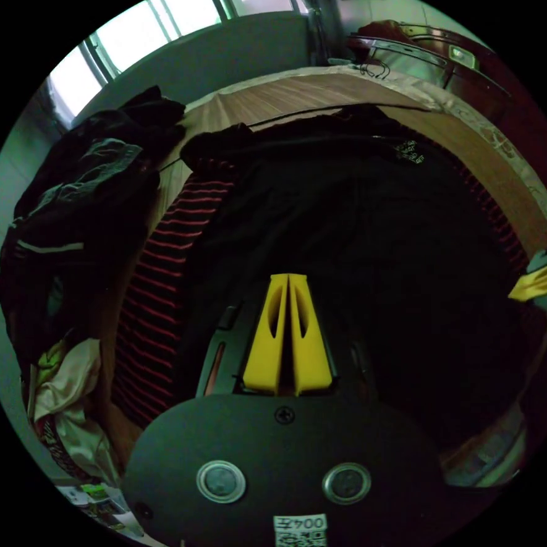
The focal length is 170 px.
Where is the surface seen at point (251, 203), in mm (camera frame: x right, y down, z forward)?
(-37, -119, 281)

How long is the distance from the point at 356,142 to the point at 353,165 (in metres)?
0.073

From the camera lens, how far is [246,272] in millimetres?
234

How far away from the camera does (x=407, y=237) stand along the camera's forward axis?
0.214 metres

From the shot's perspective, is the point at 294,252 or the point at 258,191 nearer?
the point at 294,252

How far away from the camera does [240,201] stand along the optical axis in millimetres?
288

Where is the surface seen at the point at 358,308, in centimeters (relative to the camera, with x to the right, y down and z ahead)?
(10.4, 4.3, 19.6)

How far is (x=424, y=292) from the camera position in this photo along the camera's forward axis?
0.595 feet

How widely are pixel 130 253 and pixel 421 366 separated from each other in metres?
0.582

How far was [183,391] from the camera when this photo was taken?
20.5 centimetres

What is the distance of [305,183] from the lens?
0.908 feet

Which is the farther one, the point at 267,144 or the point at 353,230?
the point at 267,144

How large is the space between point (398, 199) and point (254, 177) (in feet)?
0.877

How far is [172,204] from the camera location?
0.338 m

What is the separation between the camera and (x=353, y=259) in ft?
0.720

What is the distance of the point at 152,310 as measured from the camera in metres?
0.267

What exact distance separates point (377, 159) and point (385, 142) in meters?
0.080

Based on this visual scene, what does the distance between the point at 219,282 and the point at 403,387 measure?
11.20 inches

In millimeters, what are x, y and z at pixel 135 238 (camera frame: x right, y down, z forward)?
(-327, -84, 335)

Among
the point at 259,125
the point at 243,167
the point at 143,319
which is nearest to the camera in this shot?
the point at 143,319

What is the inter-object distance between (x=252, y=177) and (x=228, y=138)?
0.136 metres

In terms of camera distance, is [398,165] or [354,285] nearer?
[354,285]

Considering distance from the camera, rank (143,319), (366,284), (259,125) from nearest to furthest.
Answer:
(366,284) → (143,319) → (259,125)
